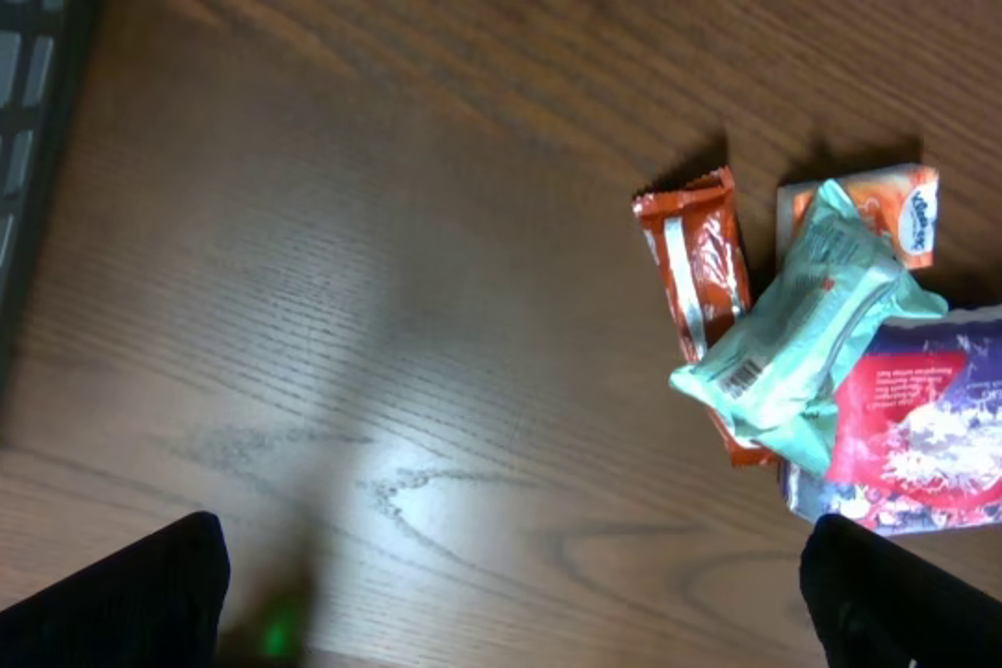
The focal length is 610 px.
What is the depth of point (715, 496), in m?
0.386
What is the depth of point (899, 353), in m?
0.299
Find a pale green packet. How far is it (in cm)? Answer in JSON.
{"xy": [765, 377], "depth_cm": 28.5}
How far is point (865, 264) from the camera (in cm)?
27.1
